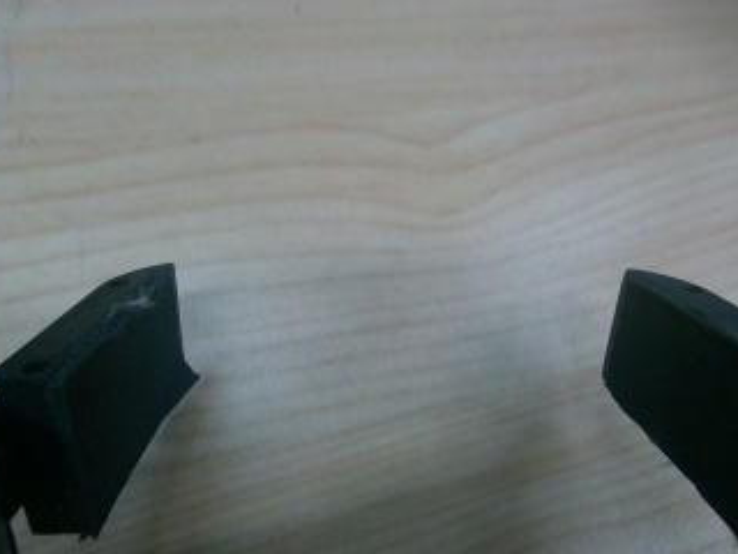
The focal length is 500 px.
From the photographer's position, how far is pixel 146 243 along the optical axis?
0.392ft

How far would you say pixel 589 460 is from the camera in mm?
106

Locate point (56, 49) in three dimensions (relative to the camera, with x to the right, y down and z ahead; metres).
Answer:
(-0.097, -0.071, 0.150)

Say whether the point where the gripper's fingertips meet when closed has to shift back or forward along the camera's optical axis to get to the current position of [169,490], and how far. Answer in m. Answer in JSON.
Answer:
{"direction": "back", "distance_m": 0.020}

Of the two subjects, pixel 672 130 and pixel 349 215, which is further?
pixel 672 130

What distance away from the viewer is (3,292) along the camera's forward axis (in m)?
0.109

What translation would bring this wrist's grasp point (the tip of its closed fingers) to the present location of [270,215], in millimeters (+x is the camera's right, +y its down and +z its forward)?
(-30, -23, 14)

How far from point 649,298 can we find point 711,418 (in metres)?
0.020

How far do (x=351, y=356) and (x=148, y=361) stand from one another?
4.6cm

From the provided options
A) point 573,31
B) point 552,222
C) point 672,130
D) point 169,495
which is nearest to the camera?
point 169,495

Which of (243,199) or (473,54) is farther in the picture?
(473,54)

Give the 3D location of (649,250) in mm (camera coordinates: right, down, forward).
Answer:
(74, -7, 136)

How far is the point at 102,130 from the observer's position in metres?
0.136

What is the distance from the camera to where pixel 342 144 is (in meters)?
0.143

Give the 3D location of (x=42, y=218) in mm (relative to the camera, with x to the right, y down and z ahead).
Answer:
(-81, -15, 120)

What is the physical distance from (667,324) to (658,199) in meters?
0.079

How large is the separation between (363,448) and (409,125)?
0.094 meters

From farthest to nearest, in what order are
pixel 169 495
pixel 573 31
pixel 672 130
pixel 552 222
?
1. pixel 573 31
2. pixel 672 130
3. pixel 552 222
4. pixel 169 495

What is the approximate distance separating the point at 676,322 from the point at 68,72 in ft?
0.551

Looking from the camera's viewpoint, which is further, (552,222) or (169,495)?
(552,222)

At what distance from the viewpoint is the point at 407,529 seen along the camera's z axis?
0.095 m

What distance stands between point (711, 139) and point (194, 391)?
170mm

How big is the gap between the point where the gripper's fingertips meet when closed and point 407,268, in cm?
1.5

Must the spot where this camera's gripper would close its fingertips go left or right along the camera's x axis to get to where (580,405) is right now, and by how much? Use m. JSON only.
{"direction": "right", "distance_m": 0.041}

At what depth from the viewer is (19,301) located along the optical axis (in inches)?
4.26

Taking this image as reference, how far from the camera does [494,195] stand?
0.140 meters

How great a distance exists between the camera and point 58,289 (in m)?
0.111
